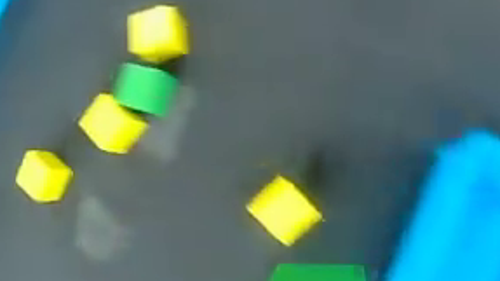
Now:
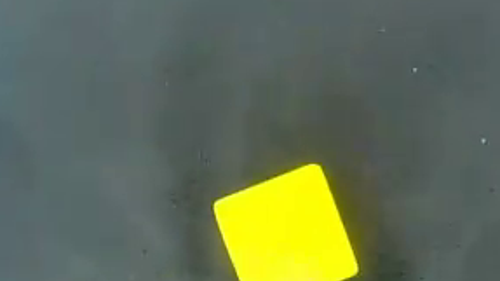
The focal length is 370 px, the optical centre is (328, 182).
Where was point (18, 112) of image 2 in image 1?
out of view
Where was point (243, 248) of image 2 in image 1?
[140, 32]
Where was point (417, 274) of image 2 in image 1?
[207, 63]
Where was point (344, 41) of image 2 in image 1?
out of view
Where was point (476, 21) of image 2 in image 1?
out of view
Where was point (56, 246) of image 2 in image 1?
[69, 54]
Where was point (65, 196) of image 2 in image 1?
[80, 32]
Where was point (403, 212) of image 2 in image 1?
[206, 37]
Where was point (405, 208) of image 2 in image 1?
[207, 36]
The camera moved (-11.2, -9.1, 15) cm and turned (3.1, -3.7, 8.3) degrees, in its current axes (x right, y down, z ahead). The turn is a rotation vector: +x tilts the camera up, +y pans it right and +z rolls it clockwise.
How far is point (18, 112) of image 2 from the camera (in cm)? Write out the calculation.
In image 1: out of view, so can't triangulate
Estimated depth ≈ 12.1 cm
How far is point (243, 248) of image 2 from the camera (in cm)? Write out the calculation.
In image 1: (140, 32)
Lens distortion: too large to triangulate
Estimated depth ≈ 8.7 cm
